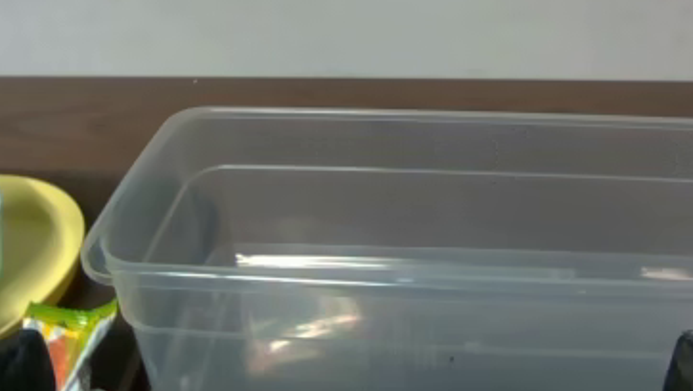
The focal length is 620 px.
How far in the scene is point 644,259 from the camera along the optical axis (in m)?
0.36

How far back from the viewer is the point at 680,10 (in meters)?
0.58

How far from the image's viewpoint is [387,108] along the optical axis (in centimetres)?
56.6

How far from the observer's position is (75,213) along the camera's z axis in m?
0.40

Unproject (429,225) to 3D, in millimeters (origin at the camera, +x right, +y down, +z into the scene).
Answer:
(48, 16, 355)

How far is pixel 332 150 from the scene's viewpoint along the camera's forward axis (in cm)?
32.8

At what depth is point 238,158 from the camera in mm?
334

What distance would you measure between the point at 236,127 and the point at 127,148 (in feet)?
0.71

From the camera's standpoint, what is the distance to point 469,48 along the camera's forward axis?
60.6 centimetres

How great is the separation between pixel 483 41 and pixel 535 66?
0.196 ft

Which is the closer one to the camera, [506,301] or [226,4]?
[506,301]

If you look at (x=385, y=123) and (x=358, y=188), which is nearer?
(x=385, y=123)

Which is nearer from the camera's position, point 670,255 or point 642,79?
point 670,255

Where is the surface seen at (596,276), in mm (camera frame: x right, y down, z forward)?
(144, 46, 359)

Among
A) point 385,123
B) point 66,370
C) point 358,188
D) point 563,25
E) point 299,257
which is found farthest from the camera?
point 563,25

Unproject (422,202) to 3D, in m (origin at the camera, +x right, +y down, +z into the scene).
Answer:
(0.042, 0.003, 0.344)

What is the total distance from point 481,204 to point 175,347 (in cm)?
18.0

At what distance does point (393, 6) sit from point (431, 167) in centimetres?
30.4

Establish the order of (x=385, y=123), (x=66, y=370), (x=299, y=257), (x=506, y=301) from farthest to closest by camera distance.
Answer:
(x=299, y=257) > (x=385, y=123) > (x=66, y=370) > (x=506, y=301)

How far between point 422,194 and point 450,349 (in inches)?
4.78

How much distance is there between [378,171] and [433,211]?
0.136 ft

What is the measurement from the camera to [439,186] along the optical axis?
337mm

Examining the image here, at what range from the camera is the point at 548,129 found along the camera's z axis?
31.2 centimetres
